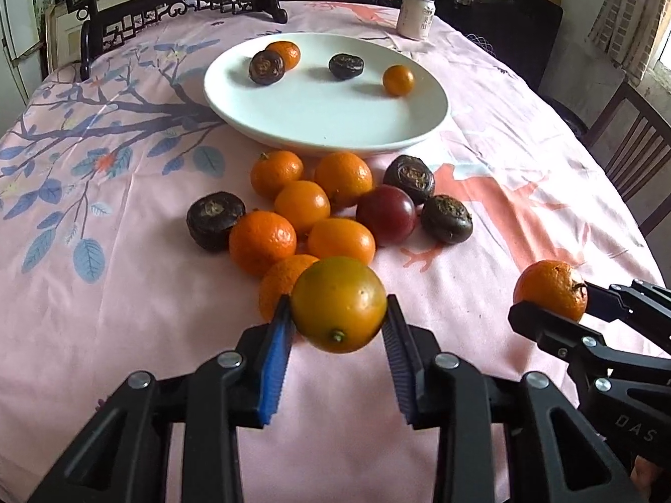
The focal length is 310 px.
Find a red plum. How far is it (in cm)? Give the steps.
Position in the image: (386, 215)
Edge pixels: (369, 192), (406, 238)
Size in pixels = √((406 - 369)² + (238 - 192)²) = 59 px
Physical size ≈ 3.8 cm
Distance from the camera = focal length · physical size / size in pixels = 310 · 3.8 / 59 = 20.0 cm
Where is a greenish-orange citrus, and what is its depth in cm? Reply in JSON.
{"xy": [338, 304], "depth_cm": 9.8}
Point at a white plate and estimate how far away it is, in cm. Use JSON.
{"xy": [327, 126], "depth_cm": 27.3}
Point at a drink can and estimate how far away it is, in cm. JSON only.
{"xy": [417, 16], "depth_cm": 45.9}
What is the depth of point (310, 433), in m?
0.129
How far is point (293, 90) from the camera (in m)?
0.307
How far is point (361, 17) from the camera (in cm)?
54.4
